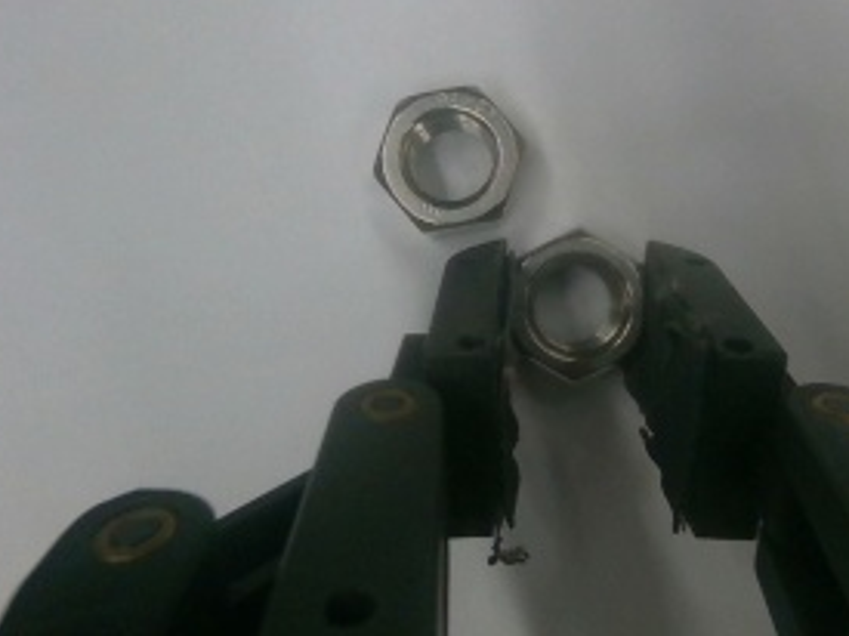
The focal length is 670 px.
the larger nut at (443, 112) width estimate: 0.023 m
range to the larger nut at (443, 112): 0.106 m
